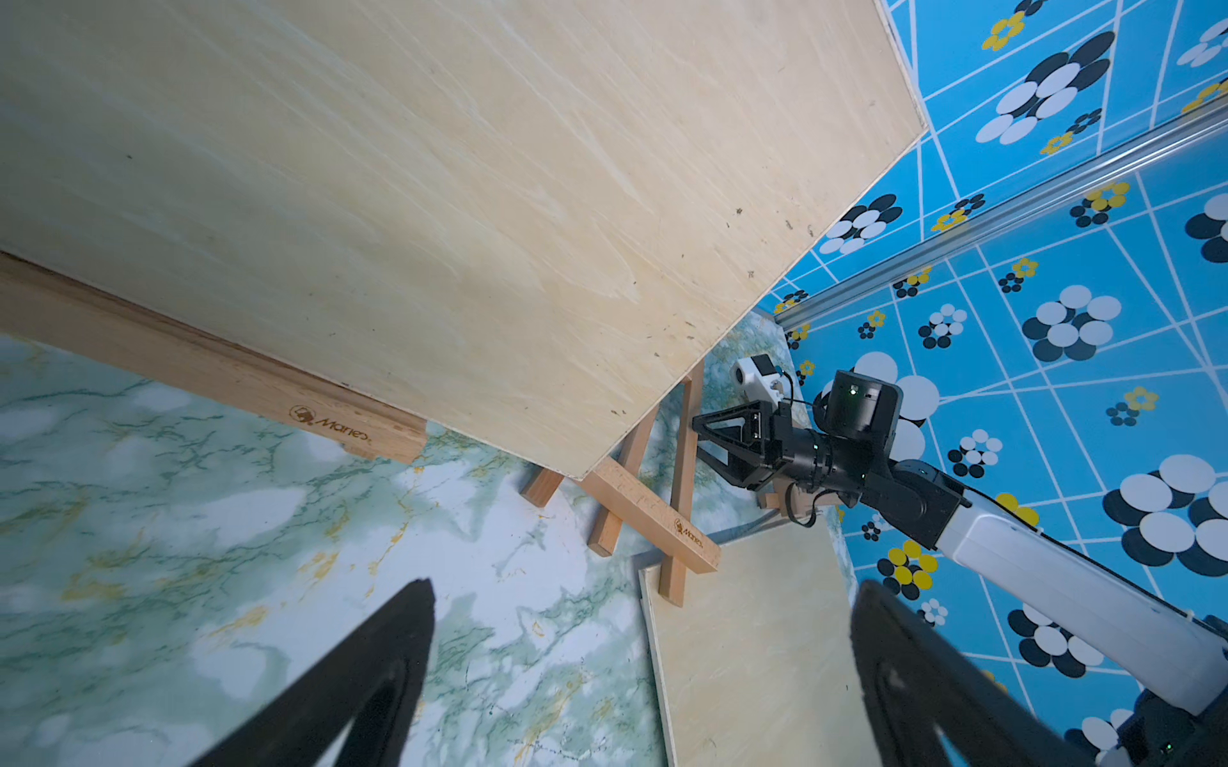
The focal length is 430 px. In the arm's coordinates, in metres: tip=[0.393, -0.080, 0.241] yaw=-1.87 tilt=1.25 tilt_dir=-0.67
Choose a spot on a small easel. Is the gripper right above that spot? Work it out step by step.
Small easel: at (611, 483)
Going straight down, the gripper lands at: (316, 652)
Error right in the picture ≈ 0.153 m
Error up in the picture ≈ 0.111 m
Picture right, in the arm's axes = (cos(yaw), sin(yaw)) = (cos(-1.87), sin(-1.87)) = (-0.295, -0.956)
Picture up, in the arm's axes = (-sin(yaw), cos(yaw)) = (0.956, -0.295)
Move = error right × picture right + error up × picture up = 0.153 × (-0.295, -0.956) + 0.111 × (0.956, -0.295) = (0.061, -0.179) m
Goal = tip + move = (0.393, -0.080) + (0.061, -0.179) = (0.454, -0.259) m
Length of the move = √(0.061² + (-0.179)²) = 0.189 m
Lined up (within 0.02 m)? 0.189 ≥ 0.02, so no
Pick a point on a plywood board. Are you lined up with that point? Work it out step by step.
Plywood board: at (480, 206)
Going straight down, the gripper lands at: (316, 652)
Error right in the picture ≈ -0.038 m, ignoring height (the point only appears right of the landing spot because of the viewpoint)
Error up in the picture ≈ 0.150 m
Picture right, in the arm's axes = (cos(yaw), sin(yaw)) = (cos(-1.87), sin(-1.87)) = (-0.295, -0.956)
Picture up, in the arm's axes = (-sin(yaw), cos(yaw)) = (0.956, -0.295)
Move = error right × picture right + error up × picture up = -0.038 × (-0.295, -0.956) + 0.150 × (0.956, -0.295) = (0.155, -0.008) m
Goal = tip + move = (0.393, -0.080) + (0.155, -0.008) = (0.548, -0.088) m
Length of the move = √(0.155² + (-0.008)²) = 0.155 m
Lined up (within 0.02 m)? 0.155 ≥ 0.02, so no
